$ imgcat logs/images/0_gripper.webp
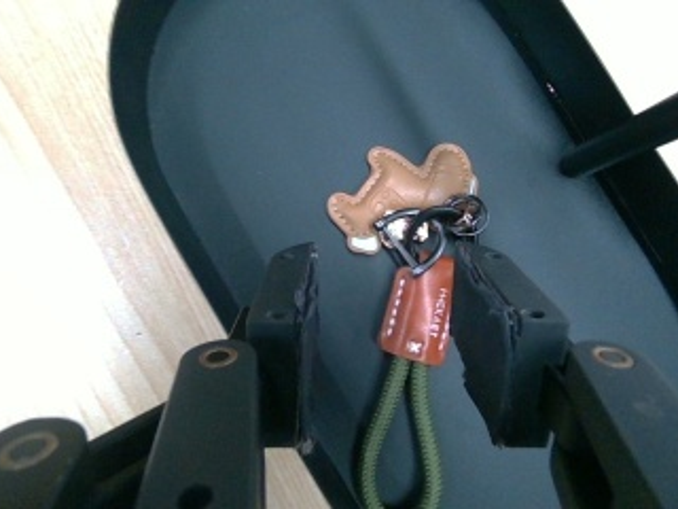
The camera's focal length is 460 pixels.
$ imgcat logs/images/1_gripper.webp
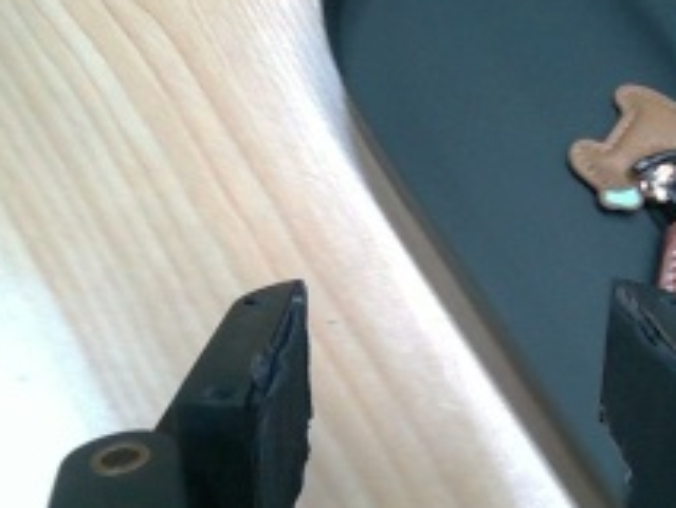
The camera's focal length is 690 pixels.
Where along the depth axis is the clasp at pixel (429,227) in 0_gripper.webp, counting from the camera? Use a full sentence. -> The range from the camera to the clasp at pixel (429,227) in 0_gripper.webp is 177 millimetres.
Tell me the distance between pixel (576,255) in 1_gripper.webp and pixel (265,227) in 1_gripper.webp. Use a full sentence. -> Measured in 3D, the distance from pixel (576,255) in 1_gripper.webp to pixel (265,227) in 1_gripper.webp is 96 millimetres.
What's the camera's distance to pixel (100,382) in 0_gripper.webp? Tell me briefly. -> Pixel (100,382) in 0_gripper.webp appears at a camera distance of 179 millimetres.
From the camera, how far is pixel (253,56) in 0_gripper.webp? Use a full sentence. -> As far as I can tell, pixel (253,56) in 0_gripper.webp is 185 millimetres from the camera.
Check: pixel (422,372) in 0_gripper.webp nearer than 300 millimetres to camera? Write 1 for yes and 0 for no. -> 1
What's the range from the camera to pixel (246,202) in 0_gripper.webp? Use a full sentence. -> Pixel (246,202) in 0_gripper.webp has a depth from the camera of 182 millimetres.
